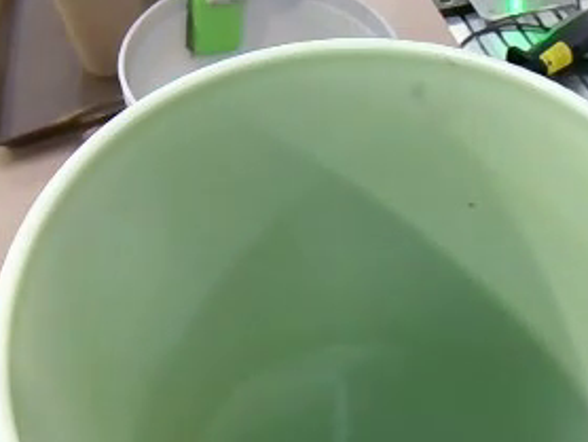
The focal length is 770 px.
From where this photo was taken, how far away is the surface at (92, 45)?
Around 67.4 cm
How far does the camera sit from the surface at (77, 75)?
Around 72.2 cm
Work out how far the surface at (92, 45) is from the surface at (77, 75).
Around 5.8 cm
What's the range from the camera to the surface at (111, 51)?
Around 68.3 cm
